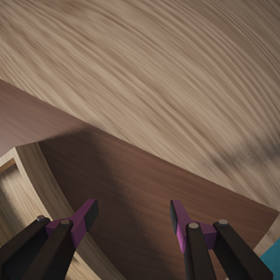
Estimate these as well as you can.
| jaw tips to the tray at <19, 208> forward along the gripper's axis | 44 millimeters |
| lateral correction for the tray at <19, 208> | left |
